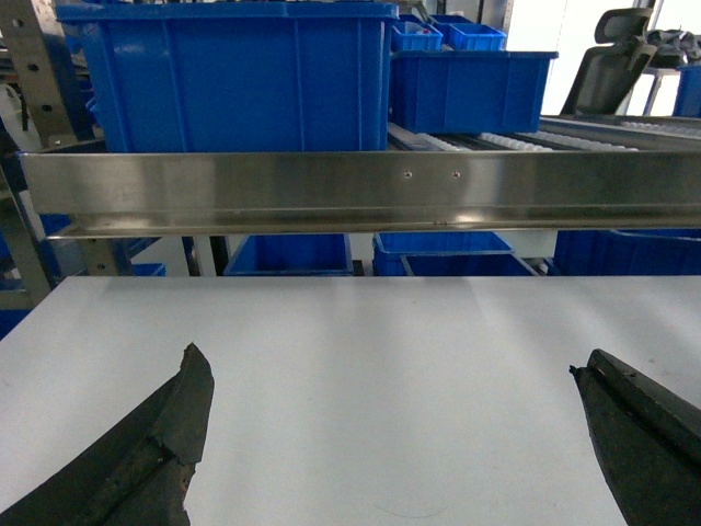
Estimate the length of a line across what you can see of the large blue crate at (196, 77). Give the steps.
Physical size ~ 32.5 cm
Opposite edges: (90, 77), (388, 77)
Size in the image = 388 - 90 = 298 px
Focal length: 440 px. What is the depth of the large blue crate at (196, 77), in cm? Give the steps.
Distance = focal length * physical size / size in the image = 440 * 32.5 / 298 = 48.0 cm
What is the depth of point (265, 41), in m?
0.462
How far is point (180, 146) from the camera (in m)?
0.507
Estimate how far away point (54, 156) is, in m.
0.490
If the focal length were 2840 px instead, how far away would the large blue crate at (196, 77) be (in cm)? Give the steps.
Distance = focal length * physical size / size in the image = 2840 * 32.5 / 298 = 309.7 cm
